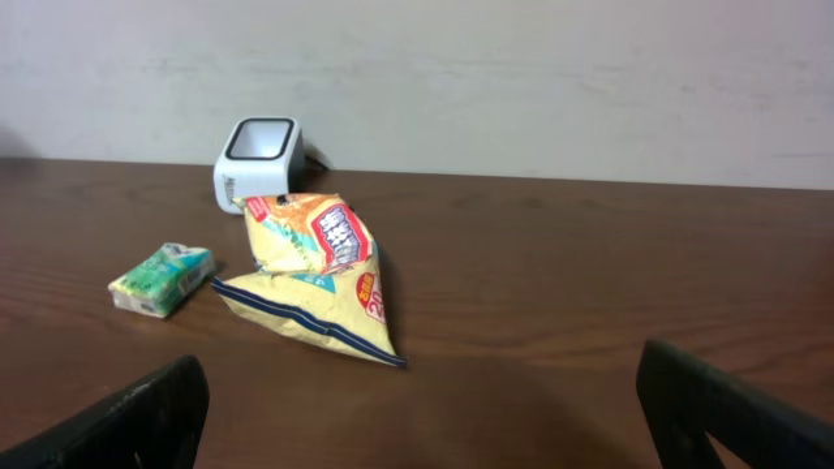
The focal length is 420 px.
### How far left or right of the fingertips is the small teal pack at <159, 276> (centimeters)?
left 21.4

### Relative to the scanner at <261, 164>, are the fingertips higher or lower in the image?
lower

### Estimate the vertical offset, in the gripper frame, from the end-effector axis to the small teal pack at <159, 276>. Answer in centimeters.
down 10.9

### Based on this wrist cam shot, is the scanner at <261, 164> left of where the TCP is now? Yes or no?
yes

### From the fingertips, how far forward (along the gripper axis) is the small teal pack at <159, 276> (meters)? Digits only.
0.231

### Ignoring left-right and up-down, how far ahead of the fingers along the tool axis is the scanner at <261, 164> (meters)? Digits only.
0.396

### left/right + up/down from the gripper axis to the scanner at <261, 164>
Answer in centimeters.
left 17.6, down 5.8

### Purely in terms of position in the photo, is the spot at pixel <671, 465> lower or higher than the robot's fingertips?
lower

